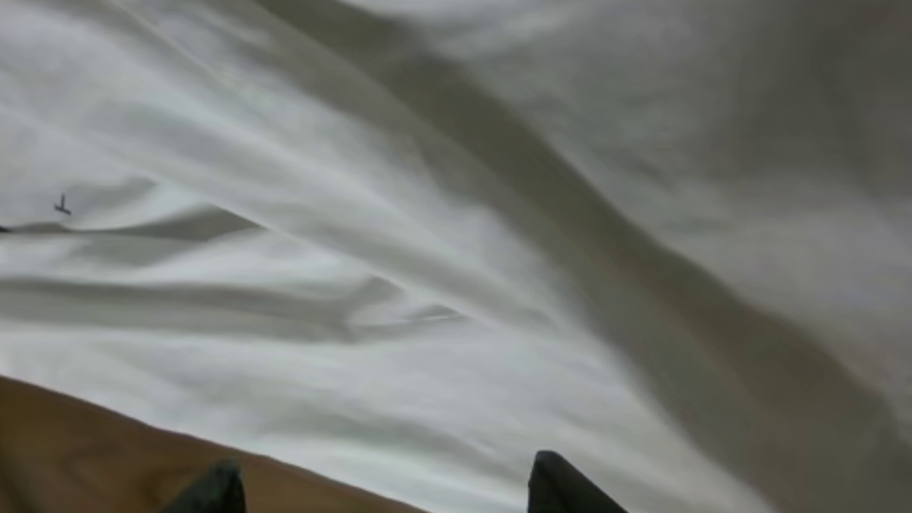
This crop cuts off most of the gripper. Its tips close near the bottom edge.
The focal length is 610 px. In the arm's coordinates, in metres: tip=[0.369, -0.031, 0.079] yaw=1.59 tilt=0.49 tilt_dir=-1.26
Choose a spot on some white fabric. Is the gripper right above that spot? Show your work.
White fabric: at (514, 199)
Where the gripper would land: (537, 246)
Gap right in the image ≈ -0.009 m
Gap up in the image ≈ 0.012 m
Image right, in the arm's axes = (cos(yaw), sin(yaw)) = (cos(1.59), sin(1.59)) = (-0.019, 1.000)
Image up, in the arm's axes = (-sin(yaw), cos(yaw)) = (-1.000, -0.019)
Move = gap right × image right + gap up × image up = -0.009 × (-0.019, 1.000) + 0.012 × (-1.000, -0.019) = (-0.012, -0.009) m
Goal = tip + move = (0.369, -0.031) + (-0.012, -0.009) = (0.357, -0.040) m
Length of the move = √((-0.012)² + (-0.009)²) = 0.015 m
Lined up (within 0.02 m)? 0.015 < 0.02, so yes
